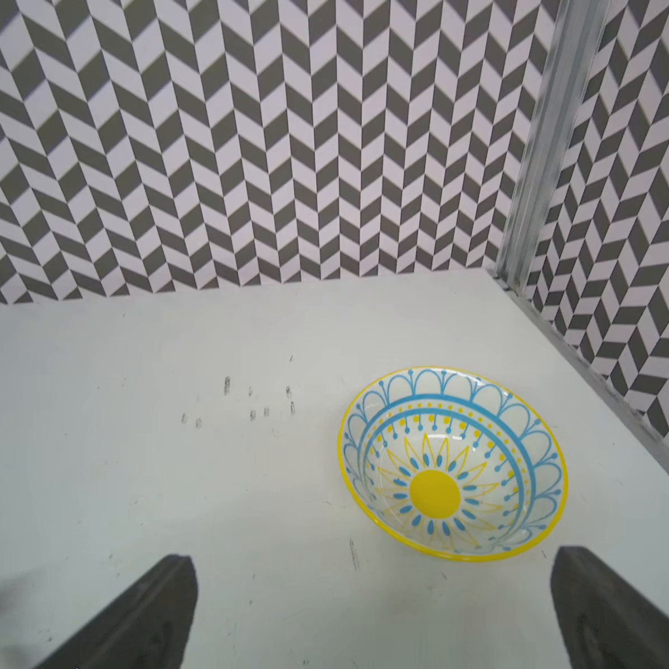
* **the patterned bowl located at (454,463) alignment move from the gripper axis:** 3.0 in to the right, then 3.7 in down.
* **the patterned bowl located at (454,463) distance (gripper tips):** 7.1 in.
